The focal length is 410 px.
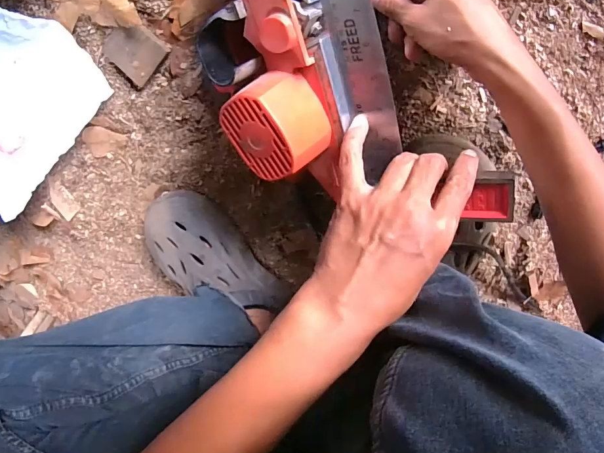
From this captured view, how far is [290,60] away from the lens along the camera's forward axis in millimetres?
272

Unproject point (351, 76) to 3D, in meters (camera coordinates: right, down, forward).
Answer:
(0.036, -0.110, 0.282)

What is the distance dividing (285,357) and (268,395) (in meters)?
0.03

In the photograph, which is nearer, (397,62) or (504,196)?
(504,196)

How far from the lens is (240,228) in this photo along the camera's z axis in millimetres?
490

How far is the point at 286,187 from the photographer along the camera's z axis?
44.7 centimetres

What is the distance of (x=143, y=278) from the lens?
0.57 m

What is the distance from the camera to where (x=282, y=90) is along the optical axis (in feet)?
0.90

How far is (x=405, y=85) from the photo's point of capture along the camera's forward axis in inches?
14.20

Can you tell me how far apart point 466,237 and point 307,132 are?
0.706ft

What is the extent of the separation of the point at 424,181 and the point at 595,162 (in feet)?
0.44

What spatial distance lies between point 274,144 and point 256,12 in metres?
0.10

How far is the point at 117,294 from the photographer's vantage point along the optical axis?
0.59m

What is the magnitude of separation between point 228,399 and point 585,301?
0.978 feet

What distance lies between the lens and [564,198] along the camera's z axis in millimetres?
256

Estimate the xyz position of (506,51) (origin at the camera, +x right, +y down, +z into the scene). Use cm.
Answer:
(14.3, -12.4, 23.9)

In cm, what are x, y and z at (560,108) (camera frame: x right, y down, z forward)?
(18.4, -8.6, 23.7)

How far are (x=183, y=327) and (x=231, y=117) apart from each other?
0.22 m

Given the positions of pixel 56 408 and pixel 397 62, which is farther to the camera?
pixel 397 62

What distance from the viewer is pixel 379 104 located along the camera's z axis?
28.8cm
